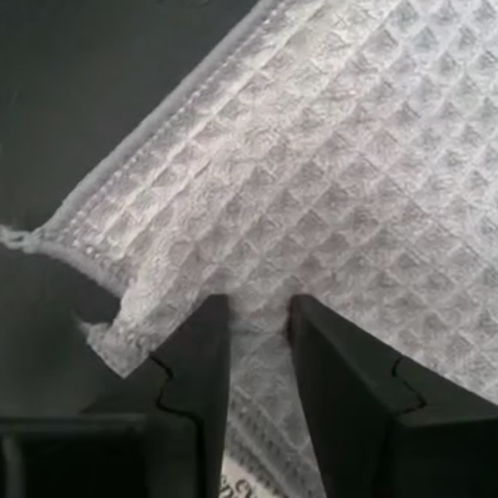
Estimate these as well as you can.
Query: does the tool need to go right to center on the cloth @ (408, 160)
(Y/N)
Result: Y.
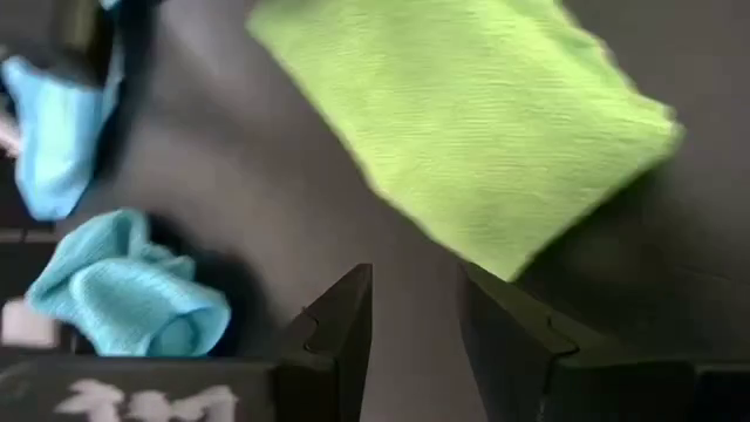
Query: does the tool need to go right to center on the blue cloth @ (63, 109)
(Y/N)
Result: N.
